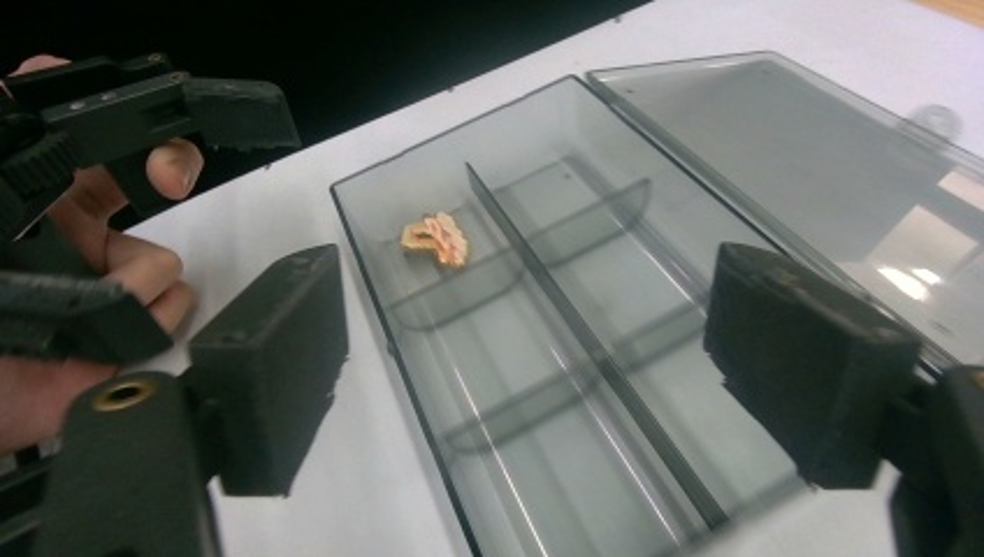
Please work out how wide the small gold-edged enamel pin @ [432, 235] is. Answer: 2.9 cm
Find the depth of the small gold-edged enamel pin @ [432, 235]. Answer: 23.7 cm
